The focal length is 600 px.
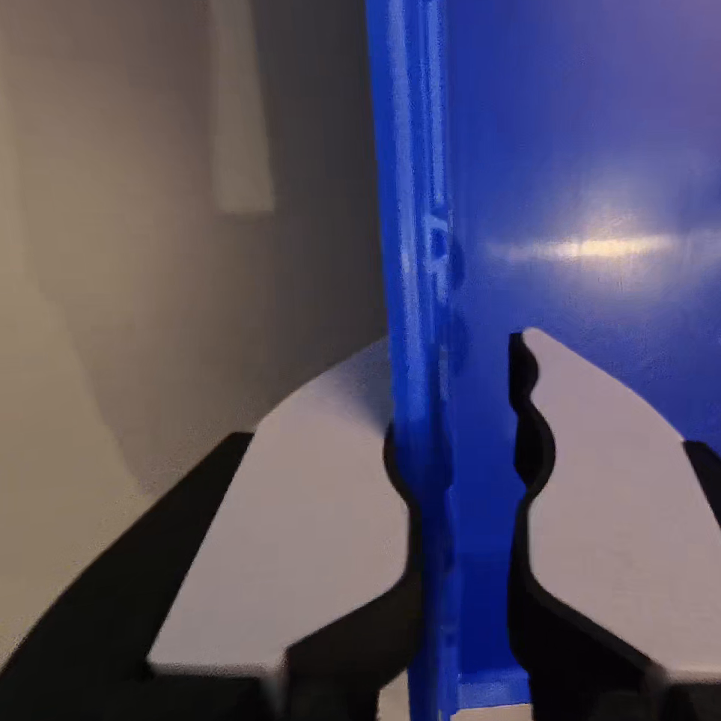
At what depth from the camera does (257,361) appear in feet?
0.66

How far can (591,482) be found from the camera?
82 mm

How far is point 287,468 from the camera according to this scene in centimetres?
9.1

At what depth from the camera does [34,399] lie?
0.21 meters

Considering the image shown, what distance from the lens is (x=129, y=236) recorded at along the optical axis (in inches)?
7.48

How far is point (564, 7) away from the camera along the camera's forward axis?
0.16 metres

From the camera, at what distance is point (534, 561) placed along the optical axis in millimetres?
71

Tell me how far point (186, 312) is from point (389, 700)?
0.570 ft

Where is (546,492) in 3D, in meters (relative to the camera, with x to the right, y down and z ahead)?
(0.027, 0.019, 0.081)

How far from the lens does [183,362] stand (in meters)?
0.20

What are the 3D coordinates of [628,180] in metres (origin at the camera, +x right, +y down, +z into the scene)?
(0.081, -0.054, 0.170)

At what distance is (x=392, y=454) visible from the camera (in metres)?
0.10

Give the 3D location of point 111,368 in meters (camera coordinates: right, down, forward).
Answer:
(-0.074, 0.003, 0.205)
